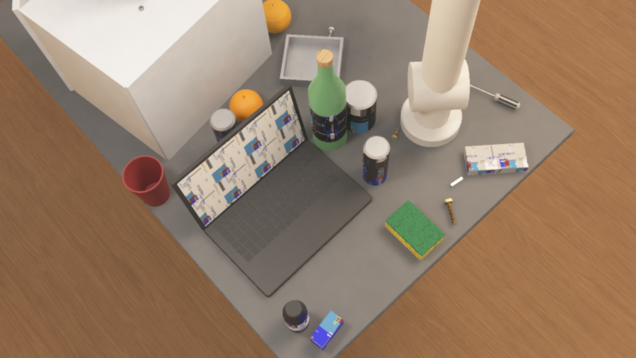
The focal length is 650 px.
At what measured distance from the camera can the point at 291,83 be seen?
1503 mm

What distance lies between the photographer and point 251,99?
1.426 meters

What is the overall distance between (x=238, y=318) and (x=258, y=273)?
3.155ft

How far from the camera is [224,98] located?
1.492 metres

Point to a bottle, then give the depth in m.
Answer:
(296,316), 1.186 m

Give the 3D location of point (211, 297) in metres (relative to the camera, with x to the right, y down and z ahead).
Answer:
(-0.370, 0.412, 2.255)

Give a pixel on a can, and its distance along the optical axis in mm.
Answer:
(360, 106), 1354 mm

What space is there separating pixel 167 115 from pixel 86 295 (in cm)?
119.8

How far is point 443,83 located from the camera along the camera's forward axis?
1.245 metres

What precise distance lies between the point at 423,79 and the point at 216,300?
1.285 meters

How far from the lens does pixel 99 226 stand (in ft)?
7.837

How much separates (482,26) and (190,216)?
1.762 m

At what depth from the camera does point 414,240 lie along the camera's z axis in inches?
51.38

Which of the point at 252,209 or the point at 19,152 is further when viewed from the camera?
the point at 19,152

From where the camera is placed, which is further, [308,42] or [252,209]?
[308,42]

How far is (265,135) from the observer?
1.317 m

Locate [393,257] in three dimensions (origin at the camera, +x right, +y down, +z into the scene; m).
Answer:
(0.155, 0.161, 1.326)

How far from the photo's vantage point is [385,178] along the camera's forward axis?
1.383 meters

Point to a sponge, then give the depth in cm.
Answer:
[414,229], 131.5 cm
